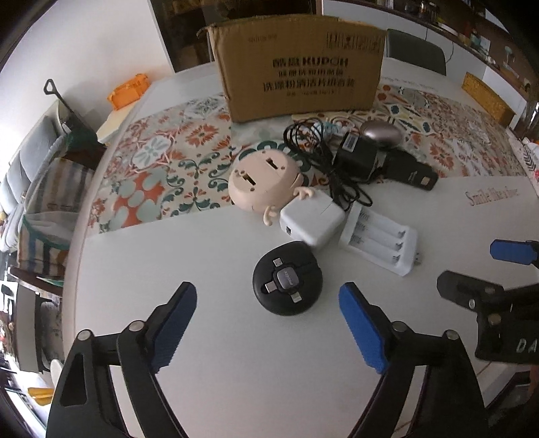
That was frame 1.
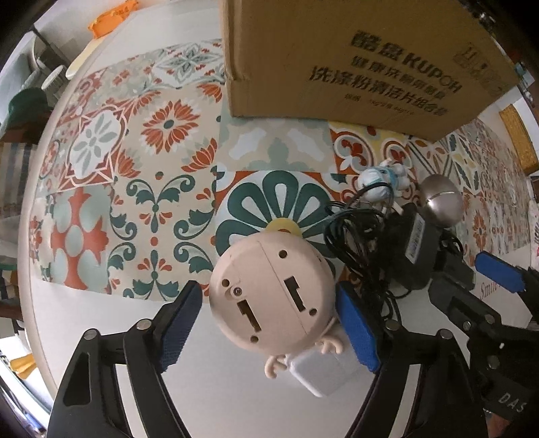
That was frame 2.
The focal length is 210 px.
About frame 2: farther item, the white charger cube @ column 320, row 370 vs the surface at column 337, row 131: The surface at column 337, row 131
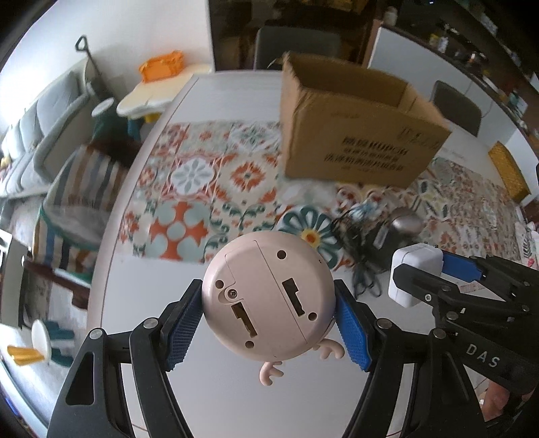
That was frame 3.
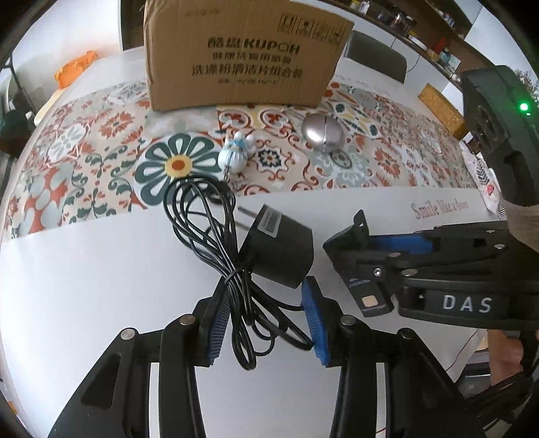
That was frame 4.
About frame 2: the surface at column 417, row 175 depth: 16 cm
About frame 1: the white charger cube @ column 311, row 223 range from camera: 16 cm
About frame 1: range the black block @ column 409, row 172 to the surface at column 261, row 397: 27 cm
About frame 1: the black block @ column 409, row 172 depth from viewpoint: 19 cm
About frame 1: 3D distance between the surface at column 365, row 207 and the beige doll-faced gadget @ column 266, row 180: 11 cm
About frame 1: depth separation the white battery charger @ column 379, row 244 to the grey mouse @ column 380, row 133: 4 cm
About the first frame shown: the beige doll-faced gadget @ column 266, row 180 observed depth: 18 cm
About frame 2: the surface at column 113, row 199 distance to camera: 13 cm
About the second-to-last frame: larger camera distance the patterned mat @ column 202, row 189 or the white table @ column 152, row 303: The patterned mat
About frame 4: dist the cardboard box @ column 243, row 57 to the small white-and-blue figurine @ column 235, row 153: 12 cm
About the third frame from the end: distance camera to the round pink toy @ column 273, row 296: 10 cm
